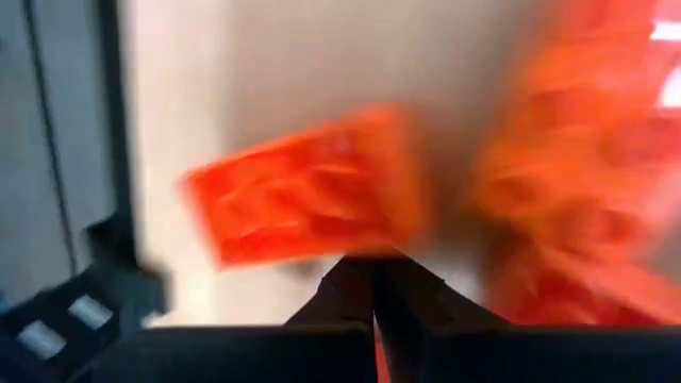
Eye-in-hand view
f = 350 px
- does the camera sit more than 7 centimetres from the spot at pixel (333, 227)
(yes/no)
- Yes
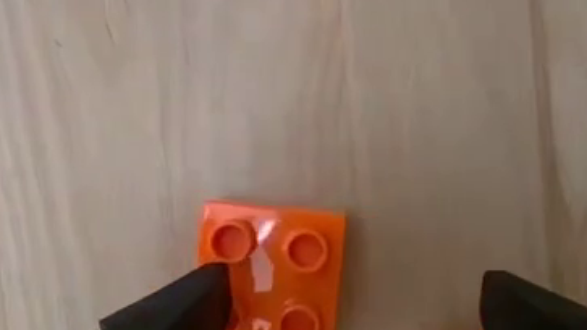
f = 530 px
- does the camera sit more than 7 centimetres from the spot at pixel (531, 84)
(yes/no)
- Yes
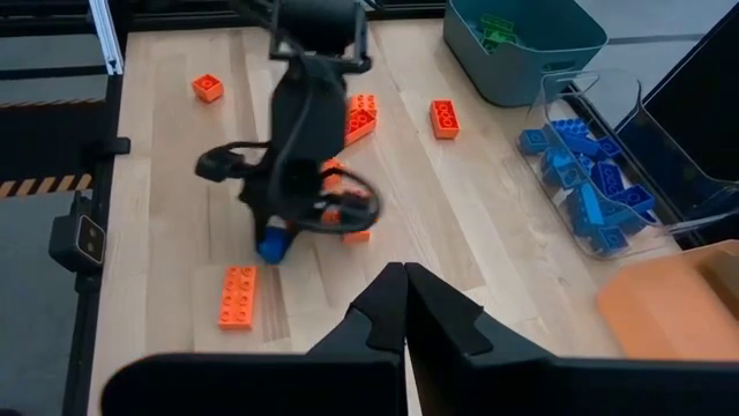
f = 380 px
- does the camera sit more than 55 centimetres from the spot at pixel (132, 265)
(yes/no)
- No
